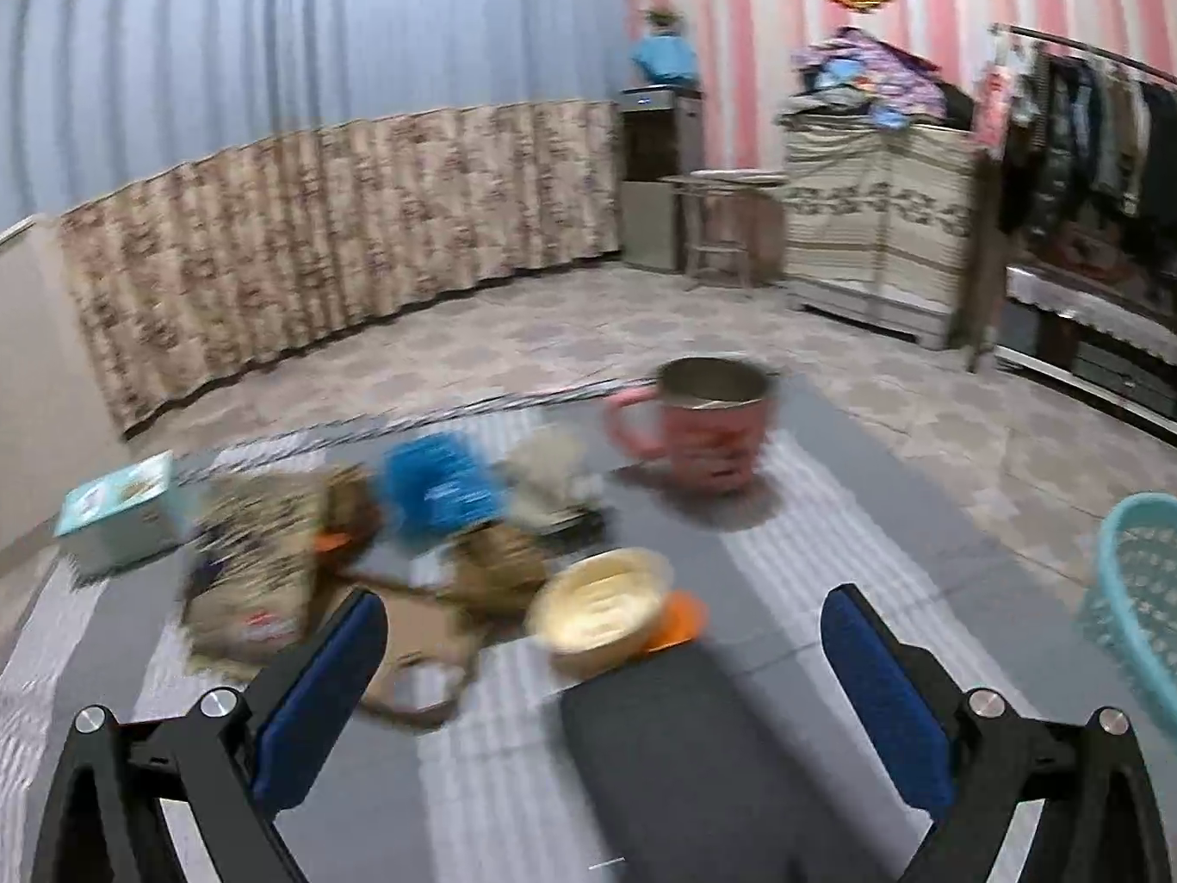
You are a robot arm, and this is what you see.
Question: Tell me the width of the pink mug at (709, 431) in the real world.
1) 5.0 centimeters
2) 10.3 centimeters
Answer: 2) 10.3 centimeters

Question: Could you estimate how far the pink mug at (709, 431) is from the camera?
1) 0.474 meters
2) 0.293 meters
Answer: 2) 0.293 meters

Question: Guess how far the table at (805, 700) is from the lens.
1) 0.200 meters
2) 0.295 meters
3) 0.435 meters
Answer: 1) 0.200 meters

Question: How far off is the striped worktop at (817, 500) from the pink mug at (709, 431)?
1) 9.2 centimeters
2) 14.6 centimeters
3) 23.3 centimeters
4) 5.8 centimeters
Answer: 1) 9.2 centimeters

